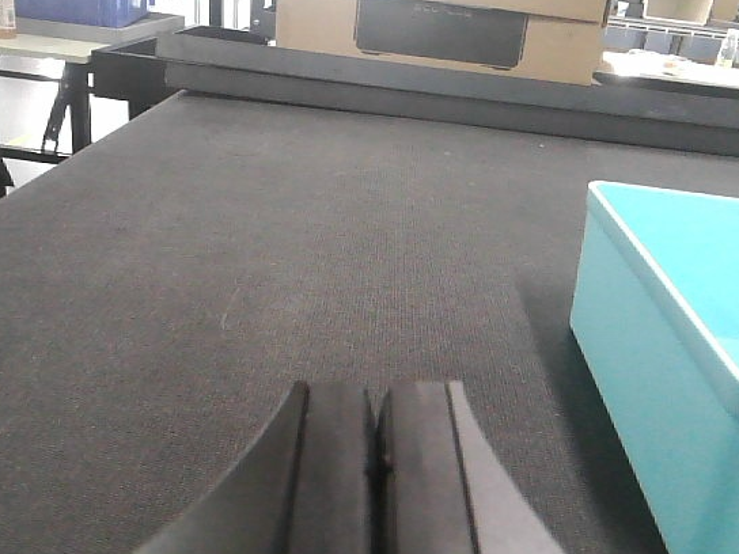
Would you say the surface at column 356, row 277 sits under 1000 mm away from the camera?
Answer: yes
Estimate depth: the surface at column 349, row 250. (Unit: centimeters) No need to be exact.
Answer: Roughly 54 cm from the viewpoint.
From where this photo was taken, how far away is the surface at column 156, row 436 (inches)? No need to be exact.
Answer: It's 13 in away.
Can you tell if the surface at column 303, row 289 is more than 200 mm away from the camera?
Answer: yes
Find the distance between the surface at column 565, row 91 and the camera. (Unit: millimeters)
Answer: 939 mm.
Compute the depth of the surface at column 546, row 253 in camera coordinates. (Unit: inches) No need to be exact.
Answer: I'd say 23 in.
